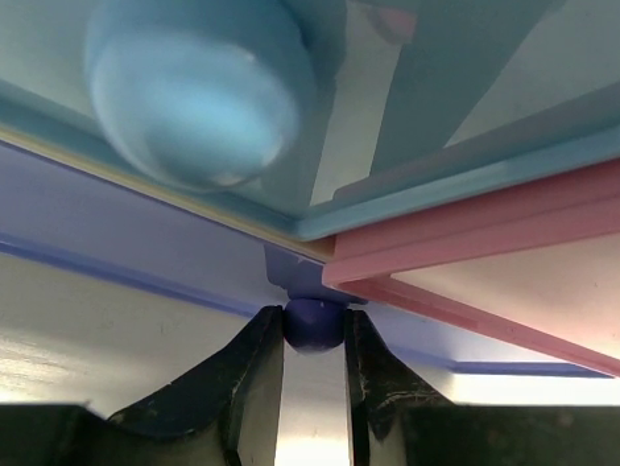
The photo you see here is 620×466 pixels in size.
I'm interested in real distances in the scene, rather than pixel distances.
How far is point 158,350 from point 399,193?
4.12 inches

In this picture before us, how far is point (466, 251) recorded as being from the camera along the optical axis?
0.263 ft

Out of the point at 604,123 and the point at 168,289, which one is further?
the point at 168,289

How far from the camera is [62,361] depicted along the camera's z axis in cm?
14.2

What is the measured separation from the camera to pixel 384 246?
0.10m

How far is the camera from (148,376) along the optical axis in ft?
0.51

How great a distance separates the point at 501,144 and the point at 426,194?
16 mm

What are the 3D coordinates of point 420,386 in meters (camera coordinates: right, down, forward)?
(0.020, 0.028, 0.091)

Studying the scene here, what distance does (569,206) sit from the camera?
0.07m

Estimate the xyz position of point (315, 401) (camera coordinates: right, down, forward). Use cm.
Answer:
(0.2, 6.3, 19.0)

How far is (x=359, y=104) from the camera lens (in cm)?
6.6

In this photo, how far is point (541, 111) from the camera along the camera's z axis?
0.06m

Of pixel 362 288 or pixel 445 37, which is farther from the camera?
pixel 362 288

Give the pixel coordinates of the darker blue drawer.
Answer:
[79, 206]

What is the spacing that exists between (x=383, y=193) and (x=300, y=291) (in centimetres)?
6.1

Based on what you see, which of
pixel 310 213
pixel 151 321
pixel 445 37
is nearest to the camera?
pixel 445 37

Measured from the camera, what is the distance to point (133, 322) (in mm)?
156

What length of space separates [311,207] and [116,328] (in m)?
0.09
